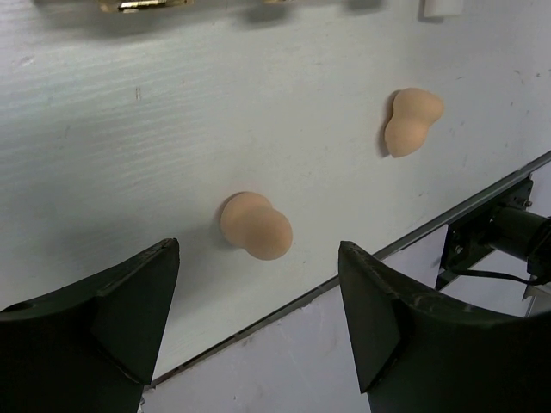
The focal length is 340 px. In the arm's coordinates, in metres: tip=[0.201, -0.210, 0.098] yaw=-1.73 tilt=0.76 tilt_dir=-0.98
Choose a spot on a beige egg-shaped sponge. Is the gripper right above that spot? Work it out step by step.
Beige egg-shaped sponge: at (417, 107)
Going straight down, the gripper lands at: (185, 193)
Error right in the image ≈ 0.180 m
Error up in the image ≈ 0.043 m
Image right, in the arm's axes = (cos(yaw), sin(yaw)) = (cos(-1.73), sin(-1.73)) = (-0.159, -0.987)
Image up, in the arm's axes = (-sin(yaw), cos(yaw)) = (0.987, -0.159)
Move = error right × image right + error up × image up = 0.180 × (-0.159, -0.987) + 0.043 × (0.987, -0.159) = (0.014, -0.184) m
New position = tip + move = (0.201, -0.210) + (0.014, -0.184) = (0.215, -0.394) m
Length of the move = √(0.014² + (-0.184)²) = 0.185 m
Lined up (within 0.02 m)? 0.185 ≥ 0.02, so no
